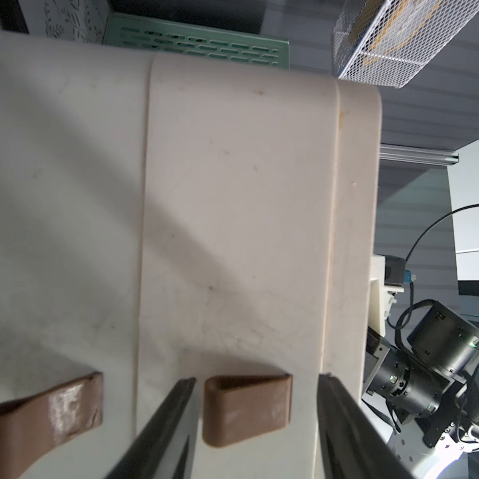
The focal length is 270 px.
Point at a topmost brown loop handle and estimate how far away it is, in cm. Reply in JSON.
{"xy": [245, 409], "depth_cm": 9.8}
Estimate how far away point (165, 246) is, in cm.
10.3
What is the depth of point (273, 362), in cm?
10.8
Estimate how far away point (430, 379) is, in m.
0.31
